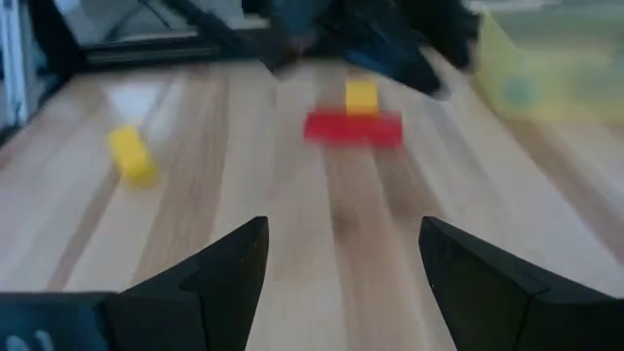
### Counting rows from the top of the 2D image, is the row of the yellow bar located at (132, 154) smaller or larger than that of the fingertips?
The row number is smaller for the yellow bar located at (132, 154).

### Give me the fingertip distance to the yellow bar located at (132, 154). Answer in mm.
My estimate: 244 millimetres.

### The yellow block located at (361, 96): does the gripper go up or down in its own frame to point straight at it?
Go up.

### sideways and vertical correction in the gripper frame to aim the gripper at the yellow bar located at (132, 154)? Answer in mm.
Move the gripper 172 millimetres to the left and 23 millimetres down.

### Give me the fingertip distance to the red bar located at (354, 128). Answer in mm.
My estimate: 195 millimetres.

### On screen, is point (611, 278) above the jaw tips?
No.

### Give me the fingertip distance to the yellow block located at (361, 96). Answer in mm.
My estimate: 223 millimetres.

